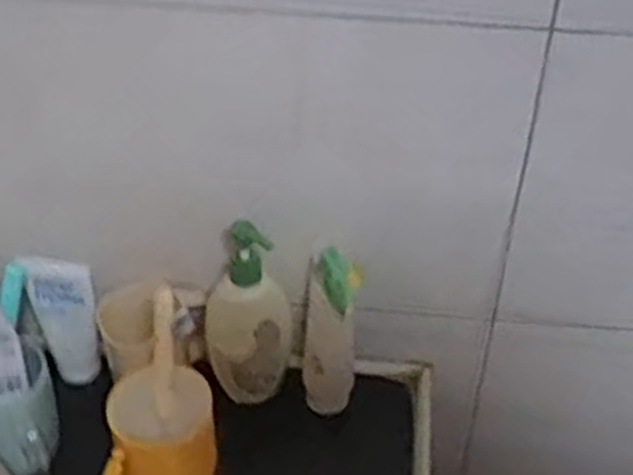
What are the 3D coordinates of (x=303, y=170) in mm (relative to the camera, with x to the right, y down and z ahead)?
(-11, -57, 758)

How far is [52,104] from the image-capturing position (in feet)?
2.446

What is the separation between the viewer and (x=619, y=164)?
2.336 ft

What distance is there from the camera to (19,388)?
753mm

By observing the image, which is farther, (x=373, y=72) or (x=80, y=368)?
(x=80, y=368)

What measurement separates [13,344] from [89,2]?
10.86 inches

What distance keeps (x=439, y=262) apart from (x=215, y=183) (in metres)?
0.211

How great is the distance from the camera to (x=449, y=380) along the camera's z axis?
2.892 feet

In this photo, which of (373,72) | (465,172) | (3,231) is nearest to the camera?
(373,72)

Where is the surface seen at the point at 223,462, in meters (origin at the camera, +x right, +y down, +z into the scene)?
(-0.081, 0.194, 0.785)

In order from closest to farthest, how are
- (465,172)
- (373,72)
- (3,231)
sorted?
(373,72) < (465,172) < (3,231)

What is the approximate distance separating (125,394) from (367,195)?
0.259m

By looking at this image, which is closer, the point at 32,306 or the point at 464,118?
the point at 464,118

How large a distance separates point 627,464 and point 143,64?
0.628 metres

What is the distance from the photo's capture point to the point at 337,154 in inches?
29.30

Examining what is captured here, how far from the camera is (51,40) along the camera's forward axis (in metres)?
0.702

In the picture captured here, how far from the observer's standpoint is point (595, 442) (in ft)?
3.001

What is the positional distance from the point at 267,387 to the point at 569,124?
0.349 meters

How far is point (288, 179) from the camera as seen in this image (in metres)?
0.765

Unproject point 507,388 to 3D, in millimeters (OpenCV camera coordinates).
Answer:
(188, 149, 882)

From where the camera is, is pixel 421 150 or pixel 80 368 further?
pixel 80 368

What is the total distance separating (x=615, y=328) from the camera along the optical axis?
817 millimetres

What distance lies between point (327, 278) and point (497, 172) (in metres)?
0.167
